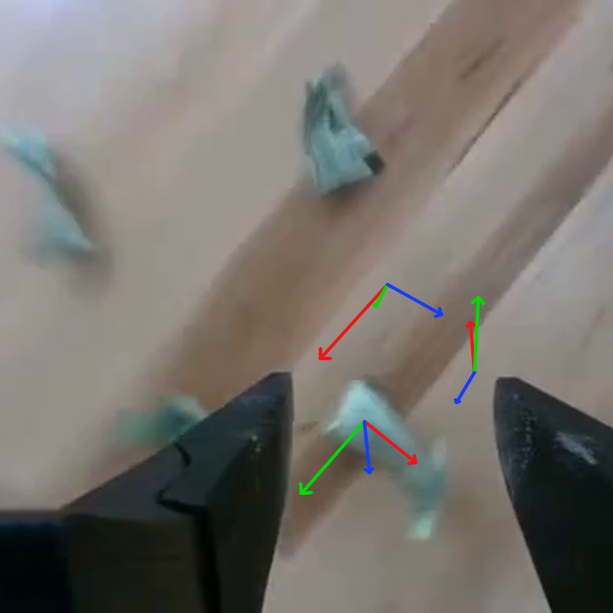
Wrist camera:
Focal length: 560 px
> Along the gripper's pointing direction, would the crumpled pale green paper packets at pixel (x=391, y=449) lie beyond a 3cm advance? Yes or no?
yes
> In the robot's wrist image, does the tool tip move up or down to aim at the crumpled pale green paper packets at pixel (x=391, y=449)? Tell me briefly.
Down, in the image.
